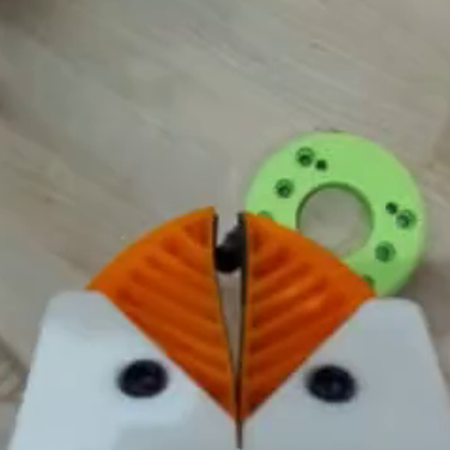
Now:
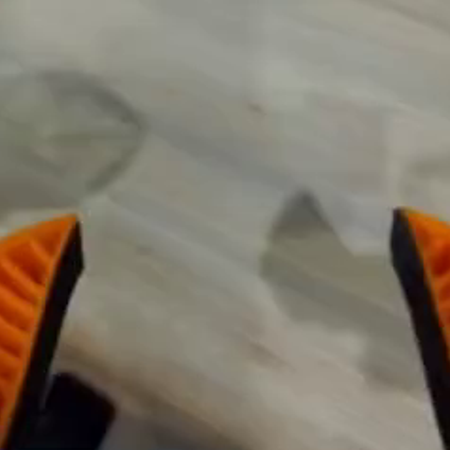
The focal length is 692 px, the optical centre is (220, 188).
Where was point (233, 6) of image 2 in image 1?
hidden
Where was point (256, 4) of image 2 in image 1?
hidden
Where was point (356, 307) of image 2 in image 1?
out of view
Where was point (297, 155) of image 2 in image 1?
out of view
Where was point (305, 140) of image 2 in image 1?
out of view
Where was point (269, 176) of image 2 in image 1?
out of view
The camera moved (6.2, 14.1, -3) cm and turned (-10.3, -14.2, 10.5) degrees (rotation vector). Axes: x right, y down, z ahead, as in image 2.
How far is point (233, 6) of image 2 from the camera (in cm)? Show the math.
In image 1: hidden, so can't triangulate
Estimated depth ≈ 39.6 cm
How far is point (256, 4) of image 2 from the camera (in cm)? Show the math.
In image 1: hidden, so can't triangulate
Estimated depth ≈ 39.2 cm
